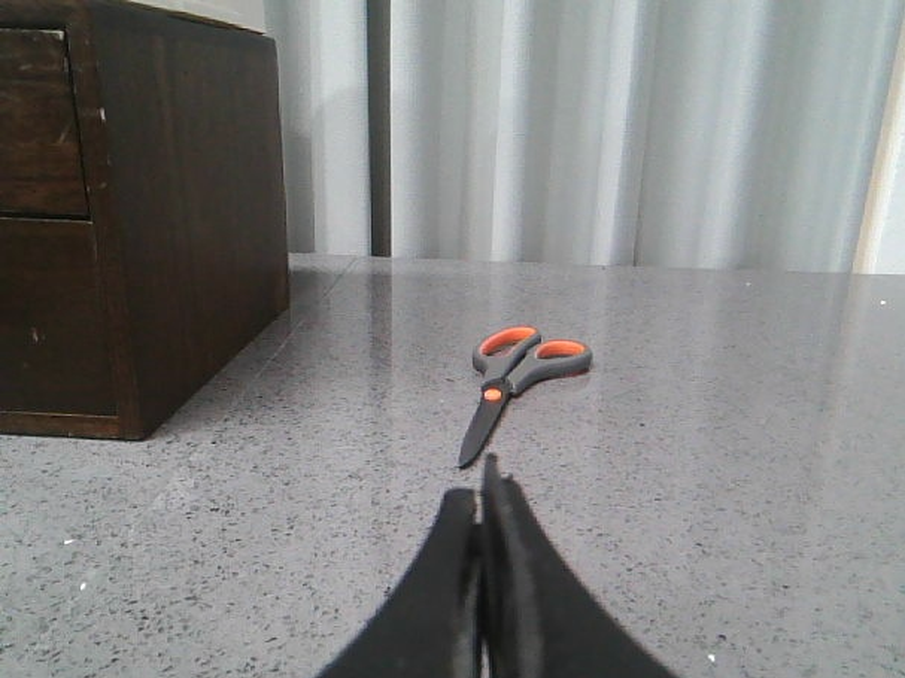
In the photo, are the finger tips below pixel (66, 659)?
No.

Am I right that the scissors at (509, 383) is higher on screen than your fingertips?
Yes.

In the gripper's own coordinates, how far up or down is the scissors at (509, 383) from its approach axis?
Go 11.3 centimeters down.

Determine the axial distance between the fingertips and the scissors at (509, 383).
That'd be 31.8 centimeters.

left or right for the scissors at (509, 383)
Right for the scissors at (509, 383).

